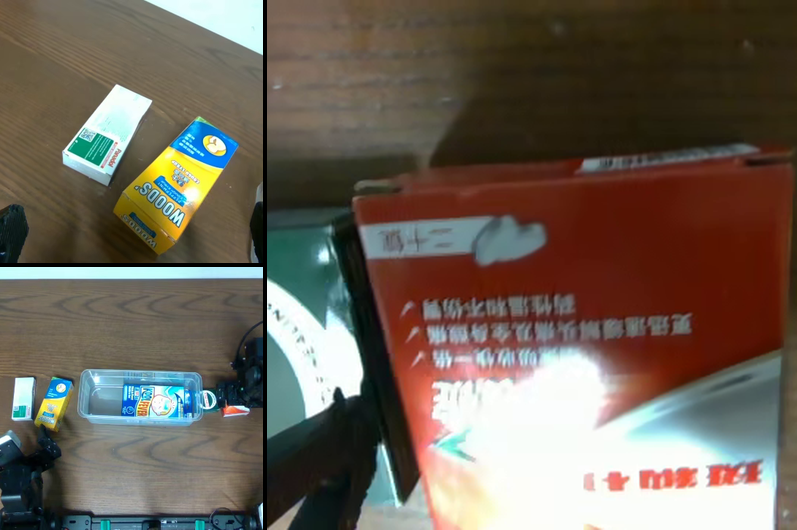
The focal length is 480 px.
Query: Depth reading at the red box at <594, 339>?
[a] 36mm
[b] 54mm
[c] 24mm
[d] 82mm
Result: d
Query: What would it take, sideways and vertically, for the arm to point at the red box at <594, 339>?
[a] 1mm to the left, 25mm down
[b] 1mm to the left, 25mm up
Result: b
